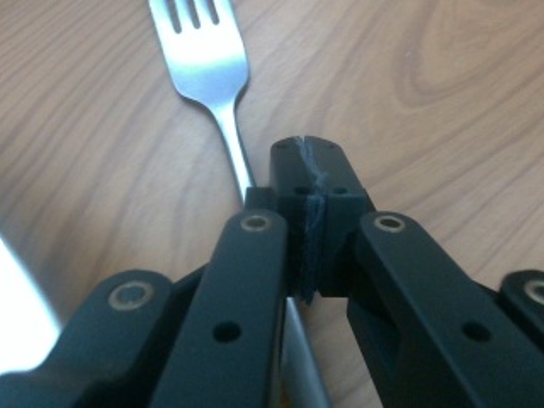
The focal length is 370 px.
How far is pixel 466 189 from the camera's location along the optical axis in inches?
4.64

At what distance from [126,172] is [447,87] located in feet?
0.345

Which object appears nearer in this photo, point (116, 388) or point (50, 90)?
point (116, 388)

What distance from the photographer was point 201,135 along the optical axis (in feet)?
0.364

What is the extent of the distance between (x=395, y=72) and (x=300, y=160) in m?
0.052

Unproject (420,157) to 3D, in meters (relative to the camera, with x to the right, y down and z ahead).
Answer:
(0.048, -0.015, 0.117)

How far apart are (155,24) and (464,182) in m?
0.109

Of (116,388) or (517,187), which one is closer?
(116,388)

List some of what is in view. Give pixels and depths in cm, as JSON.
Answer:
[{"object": "fork", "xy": [209, 58], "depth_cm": 11.2}]

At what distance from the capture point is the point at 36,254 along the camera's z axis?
0.339ft

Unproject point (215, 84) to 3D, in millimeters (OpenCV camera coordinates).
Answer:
(-17, -36, 111)

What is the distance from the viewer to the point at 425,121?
118 mm

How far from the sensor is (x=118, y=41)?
0.111m

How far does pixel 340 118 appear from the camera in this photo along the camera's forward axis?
0.115 meters

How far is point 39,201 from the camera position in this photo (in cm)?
10.5

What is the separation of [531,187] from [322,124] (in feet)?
0.241

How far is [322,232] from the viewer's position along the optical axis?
0.276ft
